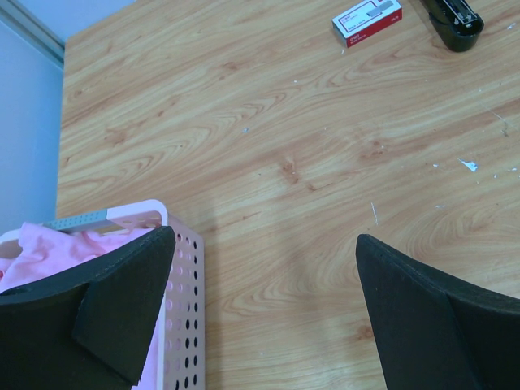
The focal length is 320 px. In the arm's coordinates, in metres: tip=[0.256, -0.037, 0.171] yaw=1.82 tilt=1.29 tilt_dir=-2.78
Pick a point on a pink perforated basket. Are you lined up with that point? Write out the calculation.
Pink perforated basket: pixel (181, 367)
Where the gripper would land if it went straight down: (322, 283)
Error right in the image: about -0.108 m
Error up in the image: about -0.071 m
Image right, in the arm's axes = (cos(yaw), sin(yaw)) = (cos(1.82), sin(1.82)) = (-0.247, 0.969)
Image up, in the arm's axes = (-sin(yaw), cos(yaw)) = (-0.969, -0.247)
Move = error right * image right + error up * image up = -0.108 * (-0.247, 0.969) + (-0.071) * (-0.969, -0.247) = (0.095, -0.087) m
Target = tip + move = (0.256, -0.037) + (0.095, -0.087) = (0.351, -0.124) m
Distance to move = sqrt(0.095^2 + (-0.087)^2) = 0.129 m
Lined up (within 0.02 m)? 0.129 >= 0.02, so no
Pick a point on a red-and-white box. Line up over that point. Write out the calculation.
Red-and-white box: pixel (358, 23)
Where the gripper would land if it went straight down: (322, 283)
Error right in the image: about 0.057 m
Error up in the image: about 0.283 m
Image right, in the arm's axes = (cos(yaw), sin(yaw)) = (cos(1.82), sin(1.82)) = (-0.247, 0.969)
Image up, in the arm's axes = (-sin(yaw), cos(yaw)) = (-0.969, -0.247)
Move = error right * image right + error up * image up = 0.057 * (-0.247, 0.969) + 0.283 * (-0.969, -0.247) = (-0.288, -0.015) m
Target = tip + move = (0.256, -0.037) + (-0.288, -0.015) = (-0.032, -0.052) m
Distance to move = sqrt((-0.288)^2 + (-0.015)^2) = 0.288 m
Lined up to begin with (within 0.02 m)? 0.288 >= 0.02, so no
